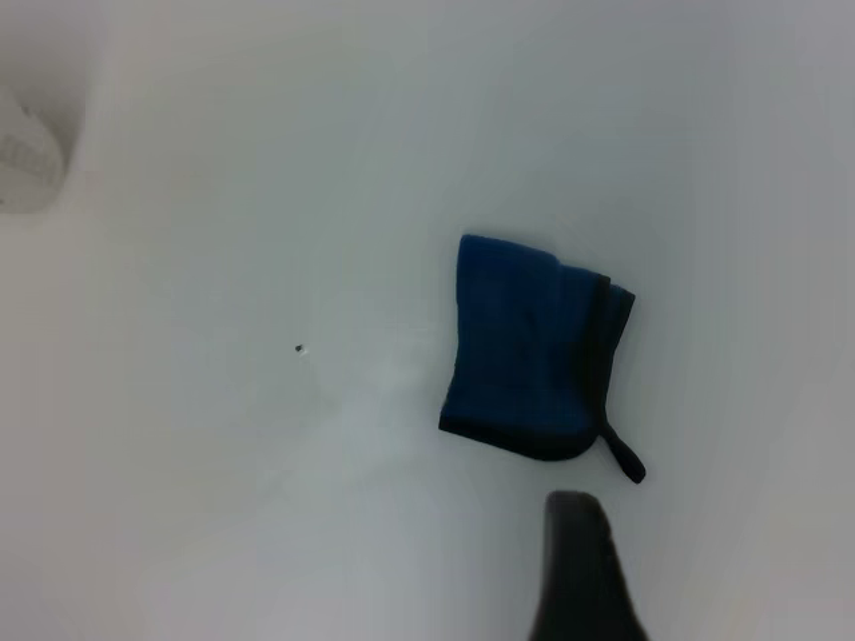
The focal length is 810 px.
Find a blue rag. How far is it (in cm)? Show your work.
Position in the image: (541, 321)
Opposite edges: (529, 455), (574, 267)
Apparent span = sqrt((574 - 529)^2 + (455 - 267)^2) = 193 px
Actual span: about 11.4 cm
Distance from the camera = focal length * actual span / apparent span = 810 * 11.4 / 193 = 47.8 cm
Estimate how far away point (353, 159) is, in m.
0.476
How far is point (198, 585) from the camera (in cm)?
47.9
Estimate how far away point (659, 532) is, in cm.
48.8
